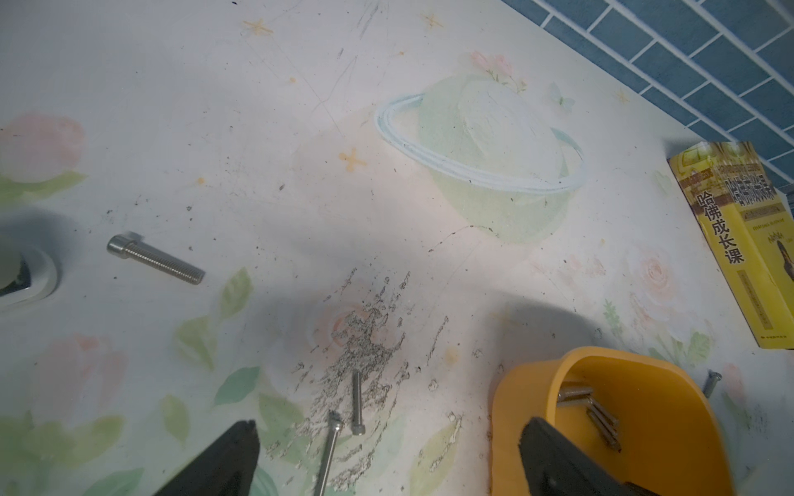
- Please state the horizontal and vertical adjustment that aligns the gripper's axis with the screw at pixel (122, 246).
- 0.158 m to the left and 0.023 m up
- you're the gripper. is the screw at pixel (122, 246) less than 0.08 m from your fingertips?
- No
